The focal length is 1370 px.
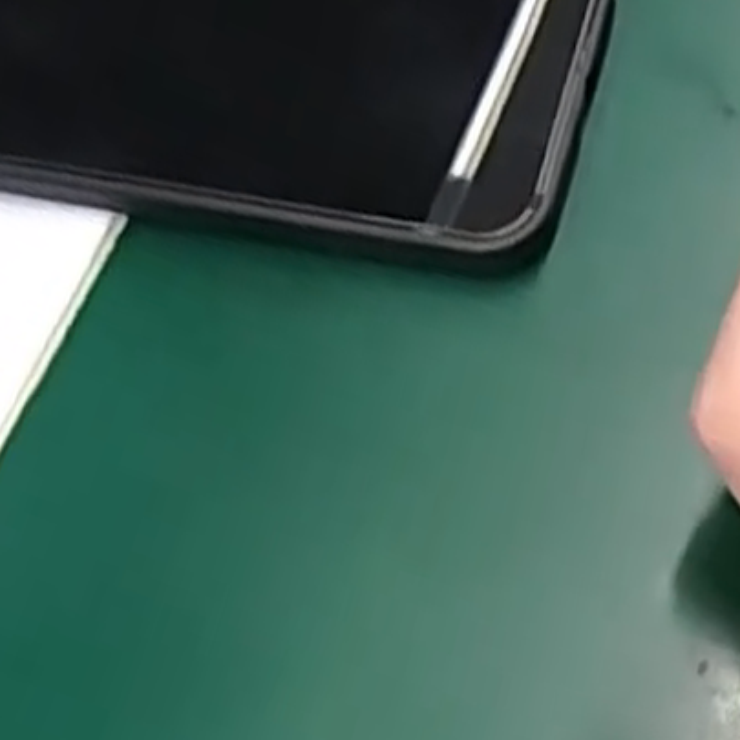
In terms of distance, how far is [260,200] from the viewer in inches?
10.15

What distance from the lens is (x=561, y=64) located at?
26.7 centimetres

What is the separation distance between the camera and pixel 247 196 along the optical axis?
25.8 centimetres

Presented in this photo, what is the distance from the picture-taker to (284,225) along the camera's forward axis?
258 mm

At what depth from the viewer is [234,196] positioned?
0.851ft

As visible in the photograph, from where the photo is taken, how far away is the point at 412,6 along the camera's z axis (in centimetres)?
27.5

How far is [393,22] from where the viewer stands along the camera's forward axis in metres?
0.274

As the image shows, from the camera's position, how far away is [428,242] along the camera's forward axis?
0.250 m
